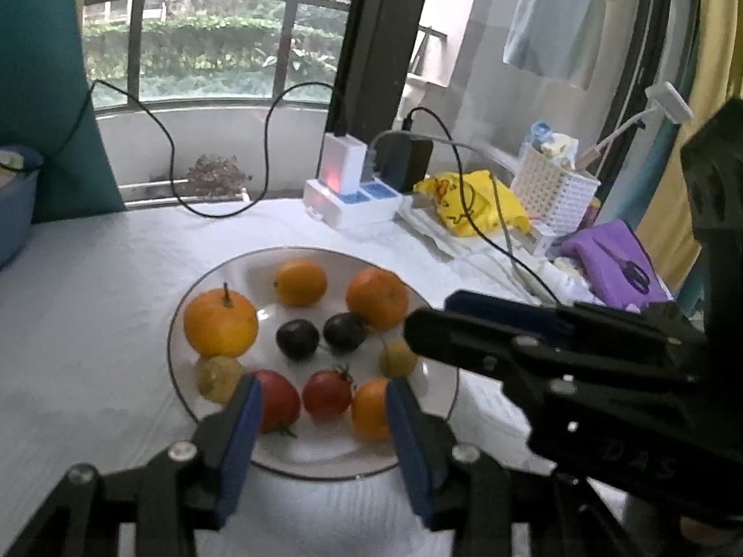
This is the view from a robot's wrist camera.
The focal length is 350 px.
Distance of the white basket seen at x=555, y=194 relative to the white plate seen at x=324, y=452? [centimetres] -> Around 41.9 cm
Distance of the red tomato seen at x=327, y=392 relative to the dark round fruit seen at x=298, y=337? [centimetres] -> Around 4.1 cm
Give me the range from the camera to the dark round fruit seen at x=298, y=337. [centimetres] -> Around 20.9 cm
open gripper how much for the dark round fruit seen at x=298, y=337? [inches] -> Around 1.0 in
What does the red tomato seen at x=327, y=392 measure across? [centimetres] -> Around 2.6 cm
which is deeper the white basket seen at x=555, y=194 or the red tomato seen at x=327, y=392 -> The white basket
